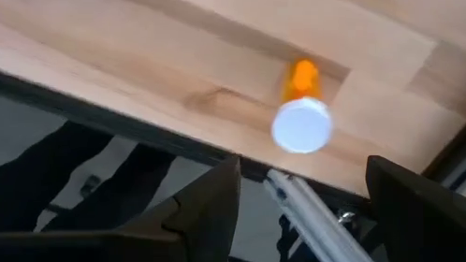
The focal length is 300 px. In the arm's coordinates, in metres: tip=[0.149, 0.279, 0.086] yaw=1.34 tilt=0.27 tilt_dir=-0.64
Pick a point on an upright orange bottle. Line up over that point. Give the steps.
Upright orange bottle: at (300, 111)
Going straight down, the gripper lands at: (311, 115)
Offset right in the image ~ -0.004 m
Offset up in the image ~ 0.001 m
Image right, in the arm's axes = (cos(yaw), sin(yaw)) = (cos(1.34), sin(1.34)) = (0.229, 0.973)
Image up, in the arm's axes = (-sin(yaw), cos(yaw)) = (-0.973, 0.229)
Move = offset right * image right + offset up * image up = -0.004 * (0.229, 0.973) + 0.001 * (-0.973, 0.229) = (-0.002, -0.004) m
Target = tip + move = (0.149, 0.279) + (-0.002, -0.004) = (0.147, 0.275) m
Length of the move = sqrt((-0.002)**2 + (-0.004)**2) = 0.004 m
Lined up to begin with (within 0.02 m)? 0.004 < 0.02, so yes
